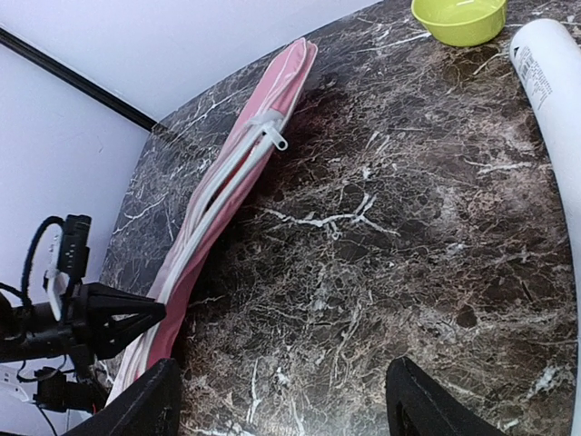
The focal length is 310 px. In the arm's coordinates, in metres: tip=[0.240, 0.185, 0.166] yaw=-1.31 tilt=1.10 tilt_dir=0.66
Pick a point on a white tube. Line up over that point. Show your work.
White tube: at (531, 52)
Where the gripper would land: (412, 369)
Gap right in the image ≈ 0.169 m
Gap up in the image ≈ 0.191 m
Image right, in the arm's axes = (cos(yaw), sin(yaw)) = (cos(-1.31), sin(-1.31)) = (0.258, -0.966)
Image up, in the arm's axes = (-sin(yaw), cos(yaw)) = (0.966, 0.258)
Move = gap right * image right + gap up * image up = 0.169 * (0.258, -0.966) + 0.191 * (0.966, 0.258) = (0.228, -0.114) m
Goal = tip + move = (0.240, 0.185) + (0.228, -0.114) = (0.468, 0.071) m
Distance to move = sqrt(0.228^2 + (-0.114)^2) = 0.255 m
Lined up before the move (within 0.02 m)? 0.255 >= 0.02, so no
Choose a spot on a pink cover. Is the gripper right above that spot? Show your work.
Pink cover: at (287, 72)
Where the gripper would land: (412, 369)
Gap right in the image ≈ -0.060 m
Gap up in the image ≈ 0.316 m
Image right, in the arm's axes = (cos(yaw), sin(yaw)) = (cos(-1.31), sin(-1.31)) = (0.258, -0.966)
Image up, in the arm's axes = (-sin(yaw), cos(yaw)) = (0.966, 0.258)
Move = gap right * image right + gap up * image up = -0.060 * (0.258, -0.966) + 0.316 * (0.966, 0.258) = (0.290, 0.139) m
Goal = tip + move = (0.240, 0.185) + (0.290, 0.139) = (0.530, 0.324) m
Distance to move = sqrt(0.290^2 + 0.139^2) = 0.322 m
Lined up (within 0.02 m)? 0.322 >= 0.02, so no
